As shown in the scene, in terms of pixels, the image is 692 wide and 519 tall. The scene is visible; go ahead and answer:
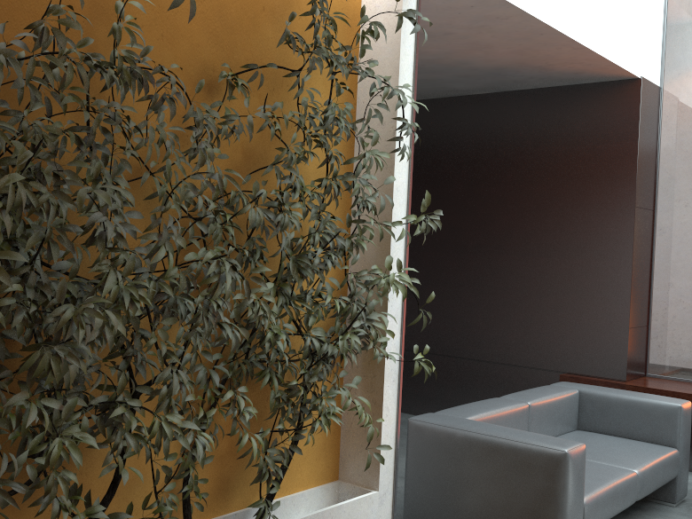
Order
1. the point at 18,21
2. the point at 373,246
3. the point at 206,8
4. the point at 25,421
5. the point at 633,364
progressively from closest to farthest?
the point at 25,421, the point at 18,21, the point at 206,8, the point at 373,246, the point at 633,364

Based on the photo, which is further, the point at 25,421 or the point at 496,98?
the point at 496,98

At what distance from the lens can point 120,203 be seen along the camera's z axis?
2406 mm

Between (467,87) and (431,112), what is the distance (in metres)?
0.63

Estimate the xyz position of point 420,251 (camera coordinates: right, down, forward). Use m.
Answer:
(0.71, -0.08, 7.44)

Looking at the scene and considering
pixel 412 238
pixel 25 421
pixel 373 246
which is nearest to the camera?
pixel 25 421

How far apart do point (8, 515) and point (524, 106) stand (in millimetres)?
5417

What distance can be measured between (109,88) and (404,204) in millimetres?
1594

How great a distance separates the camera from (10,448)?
258cm

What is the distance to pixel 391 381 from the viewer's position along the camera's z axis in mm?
3770

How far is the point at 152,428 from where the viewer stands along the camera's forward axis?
2.51m

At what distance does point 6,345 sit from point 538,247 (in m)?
4.96

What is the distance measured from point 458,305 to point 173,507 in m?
4.44

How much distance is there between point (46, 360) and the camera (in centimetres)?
209

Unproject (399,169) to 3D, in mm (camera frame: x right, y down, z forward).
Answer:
(256, -431, 3742)

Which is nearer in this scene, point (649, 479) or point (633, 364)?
point (649, 479)

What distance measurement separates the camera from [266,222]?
11.2ft

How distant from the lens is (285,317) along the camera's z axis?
3544 mm

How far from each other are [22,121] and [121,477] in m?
1.23

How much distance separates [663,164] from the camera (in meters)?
6.50

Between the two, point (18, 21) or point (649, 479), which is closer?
point (18, 21)

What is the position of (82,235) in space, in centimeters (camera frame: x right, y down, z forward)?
(-84, -8, 252)

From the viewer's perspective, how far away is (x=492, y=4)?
4557mm
